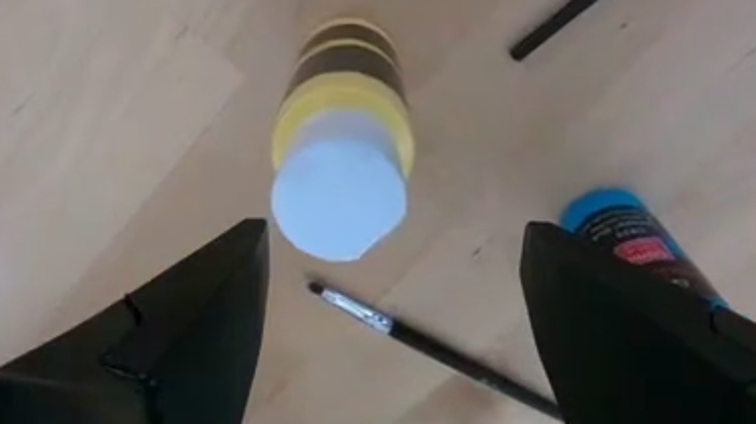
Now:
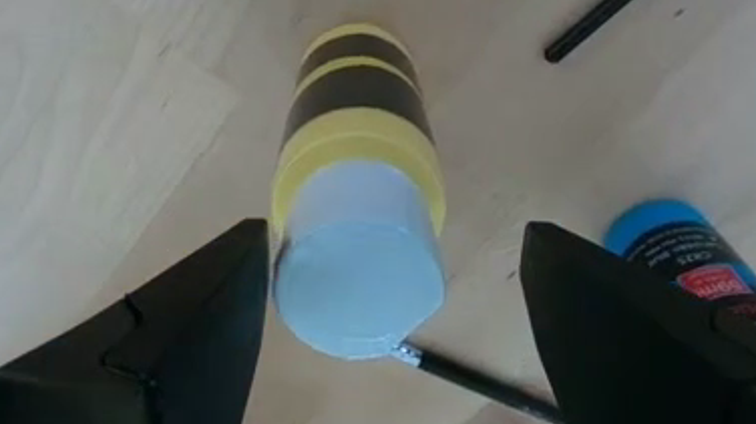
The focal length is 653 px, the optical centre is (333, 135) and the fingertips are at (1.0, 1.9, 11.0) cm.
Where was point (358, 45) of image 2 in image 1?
[352, 31]
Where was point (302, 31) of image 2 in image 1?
[302, 21]
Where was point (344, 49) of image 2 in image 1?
[339, 33]
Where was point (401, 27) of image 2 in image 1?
[387, 23]
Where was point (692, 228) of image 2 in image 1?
[632, 210]
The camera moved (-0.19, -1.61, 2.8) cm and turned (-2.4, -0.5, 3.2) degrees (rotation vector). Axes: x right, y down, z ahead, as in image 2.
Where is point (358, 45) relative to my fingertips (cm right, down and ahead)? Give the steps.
In image 1: (352, 31)
Lens distortion: small
Corrected for the turn = (352, 31) rotated by (2.4, 0.5, -3.2) degrees = (351, 2)
Parallax in y = 2 - 45 = -43 px
Pixels from centre = 2 - 135 = -133 px
Depth = (focal length * move down - pixels from centre * move ahead) / parallax = (653 * (-1.61) - (-133) * 2.8) / (-43) = (-1051.33 - (-372.4)) / (-43) = -678.93 / (-43) = 15.8 cm
Right of the camera = (x - centre x) * depth / focal length = (358 - 333) * 15.8 / 653 = 0.6 cm
Down from the camera = (y - centre y) * depth / focal length = (45 - 135) * 15.8 / 653 = -2.2 cm
Offset = (right, down, depth) - fingertips = (0.6, -2.2, 15.8) - (1.0, 1.9, 11.0) = (-0.4, -4.1, 4.8) cm
Between the fingers? no
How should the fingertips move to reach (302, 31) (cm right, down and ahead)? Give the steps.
In image 1: (302, 21)
Lens distortion: small
Corrected for the turn = (302, 21) rotated by (2.4, 0.5, -3.2) degrees = (300, -6)
Parallax in y = -6 - 31 = -37 px
Pixels from centre = -6 - 135 = -141 px
Depth = (focal length * move down - pixels from centre * move ahead) / parallax = (653 * (-1.61) - (-141) * 2.8) / (-37) = (-1051.33 - (-394.8)) / (-37) = -656.53 / (-37) = 17.7 cm
Right of the camera = (x - centre x) * depth / focal length = (302 - 333) * 17.7 / 653 = -0.8 cm
Down from the camera = (y - centre y) * depth / focal length = (31 - 135) * 17.7 / 653 = -2.8 cm
Offset = (right, down, depth) - fingertips = (-0.8, -2.8, 17.7) - (1.0, 1.9, 11.0) = (-1.8, -4.7, 6.7) cm
Between the fingers? no
